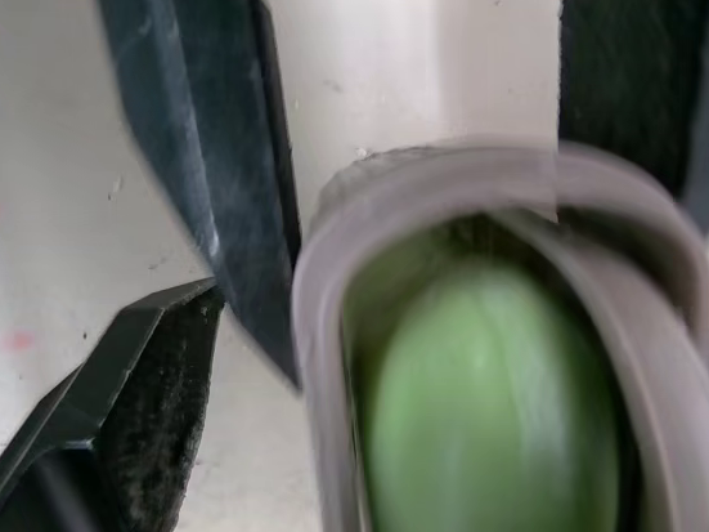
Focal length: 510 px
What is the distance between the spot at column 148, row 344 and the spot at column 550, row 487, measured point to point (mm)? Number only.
51
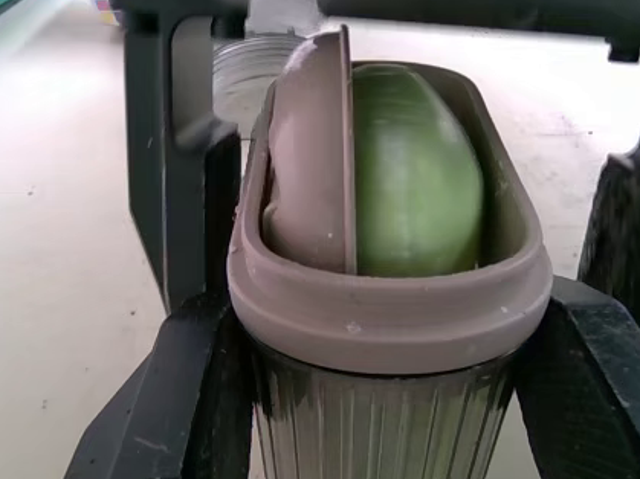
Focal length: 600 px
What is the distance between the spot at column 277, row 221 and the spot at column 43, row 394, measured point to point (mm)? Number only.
112
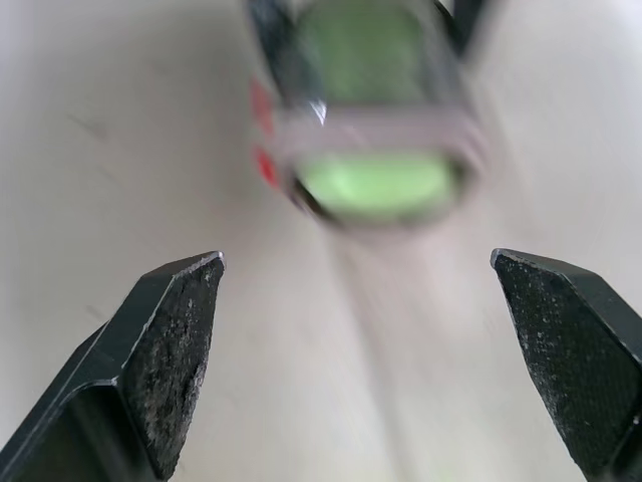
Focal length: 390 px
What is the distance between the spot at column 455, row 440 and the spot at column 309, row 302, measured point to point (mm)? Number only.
67
